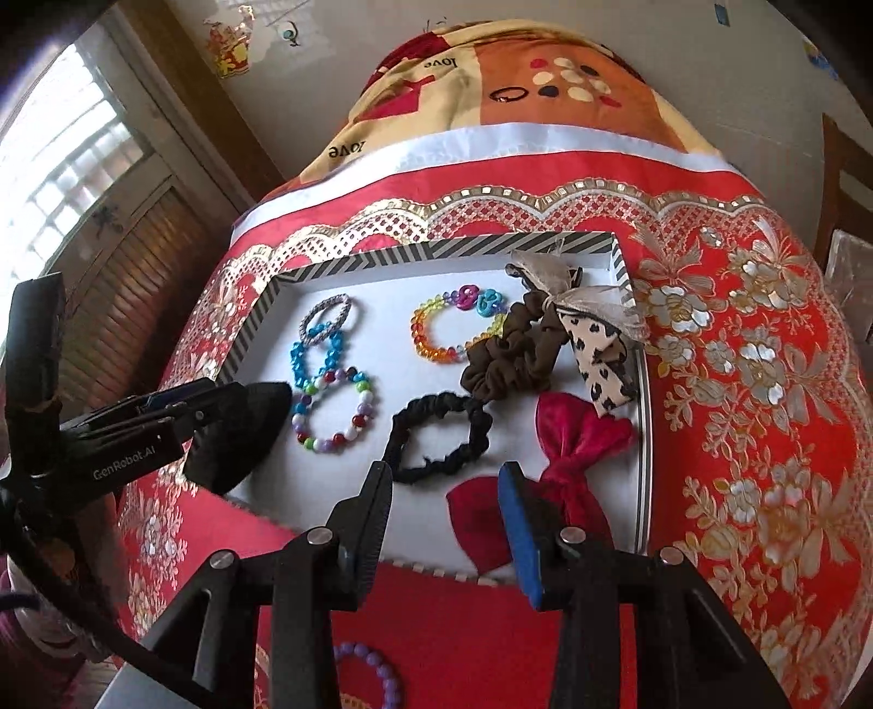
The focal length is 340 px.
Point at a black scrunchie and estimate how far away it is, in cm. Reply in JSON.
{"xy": [435, 404], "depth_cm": 19.9}
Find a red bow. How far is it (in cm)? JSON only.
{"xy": [574, 439], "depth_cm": 16.3}
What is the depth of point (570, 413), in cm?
17.4
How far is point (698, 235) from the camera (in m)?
0.208
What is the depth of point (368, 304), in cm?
29.1
